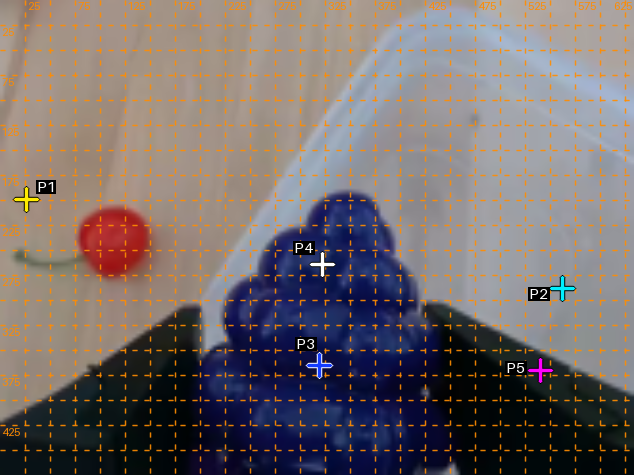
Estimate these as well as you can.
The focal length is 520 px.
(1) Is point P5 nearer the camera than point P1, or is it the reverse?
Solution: point P5
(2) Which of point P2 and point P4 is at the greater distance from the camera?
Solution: point P2
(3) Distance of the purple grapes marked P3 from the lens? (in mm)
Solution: 80 mm
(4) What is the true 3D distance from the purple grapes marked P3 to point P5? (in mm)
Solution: 31 mm
